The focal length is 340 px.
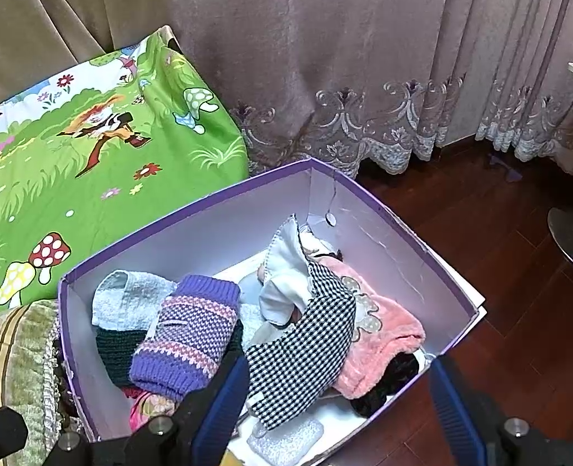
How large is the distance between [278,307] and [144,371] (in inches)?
5.03

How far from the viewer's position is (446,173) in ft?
4.409

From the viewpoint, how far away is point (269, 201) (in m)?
0.381

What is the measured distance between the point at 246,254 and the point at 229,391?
0.323 m

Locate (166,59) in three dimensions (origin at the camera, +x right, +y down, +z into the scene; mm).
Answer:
(-195, -270, 462)

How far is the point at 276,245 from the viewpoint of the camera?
32.5cm

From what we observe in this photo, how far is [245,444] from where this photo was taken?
0.267 m

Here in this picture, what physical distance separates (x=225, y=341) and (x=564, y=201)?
166.5 cm

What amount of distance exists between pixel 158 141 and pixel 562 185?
1755mm

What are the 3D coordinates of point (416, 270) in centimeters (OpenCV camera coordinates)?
(12.0, 3.4, 29.8)

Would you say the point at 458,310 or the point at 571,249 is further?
the point at 571,249

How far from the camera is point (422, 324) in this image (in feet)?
1.011

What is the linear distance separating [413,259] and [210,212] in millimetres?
205

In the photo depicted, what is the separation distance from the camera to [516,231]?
1113 mm

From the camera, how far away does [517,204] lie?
4.007 ft

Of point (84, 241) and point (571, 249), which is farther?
point (571, 249)

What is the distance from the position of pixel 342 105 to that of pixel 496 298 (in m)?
0.760

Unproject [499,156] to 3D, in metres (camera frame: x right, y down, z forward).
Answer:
(1.063, -0.421, 1.466)

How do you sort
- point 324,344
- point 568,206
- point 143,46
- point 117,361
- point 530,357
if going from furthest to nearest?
point 568,206, point 530,357, point 143,46, point 117,361, point 324,344

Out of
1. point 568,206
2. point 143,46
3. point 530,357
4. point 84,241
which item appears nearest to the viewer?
point 84,241

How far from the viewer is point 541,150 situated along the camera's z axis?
1274 mm

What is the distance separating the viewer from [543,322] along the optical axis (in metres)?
0.838

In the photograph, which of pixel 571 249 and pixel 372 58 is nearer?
pixel 372 58
